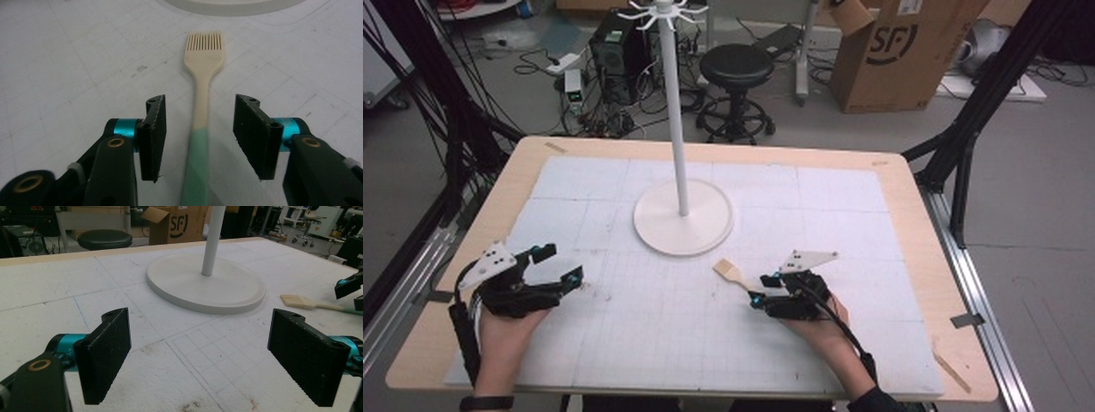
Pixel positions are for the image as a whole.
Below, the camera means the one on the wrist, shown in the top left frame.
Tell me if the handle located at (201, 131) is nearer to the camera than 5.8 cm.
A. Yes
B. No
B
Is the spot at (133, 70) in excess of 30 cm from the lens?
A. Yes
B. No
B
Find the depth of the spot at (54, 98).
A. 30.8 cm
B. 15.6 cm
B
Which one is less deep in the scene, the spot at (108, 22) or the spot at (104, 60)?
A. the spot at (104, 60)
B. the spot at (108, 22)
A
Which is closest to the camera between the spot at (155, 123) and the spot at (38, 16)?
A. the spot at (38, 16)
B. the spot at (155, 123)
B
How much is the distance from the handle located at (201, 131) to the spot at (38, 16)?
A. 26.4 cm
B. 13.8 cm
A
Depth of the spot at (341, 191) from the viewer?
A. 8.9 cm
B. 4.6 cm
B
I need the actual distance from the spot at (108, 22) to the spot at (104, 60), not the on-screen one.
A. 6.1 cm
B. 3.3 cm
A
